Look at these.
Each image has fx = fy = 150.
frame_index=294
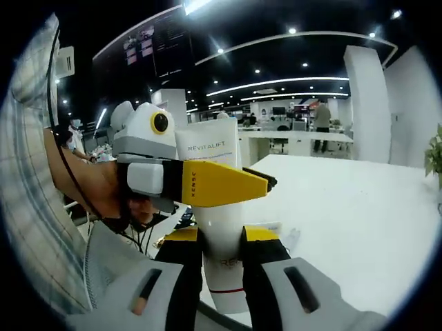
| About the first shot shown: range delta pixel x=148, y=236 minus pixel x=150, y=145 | 0.23 metres |
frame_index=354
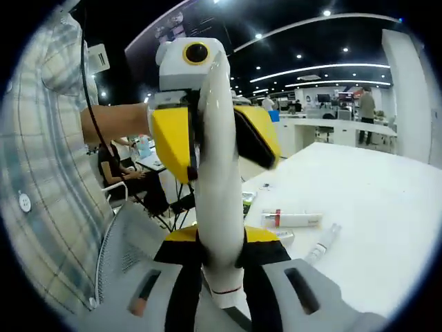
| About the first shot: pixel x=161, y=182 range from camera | 0.10 metres |
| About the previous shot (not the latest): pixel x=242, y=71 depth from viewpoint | 4.12 metres |
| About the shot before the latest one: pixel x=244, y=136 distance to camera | 2.88 metres |
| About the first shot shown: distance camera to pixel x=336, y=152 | 3.24 metres |
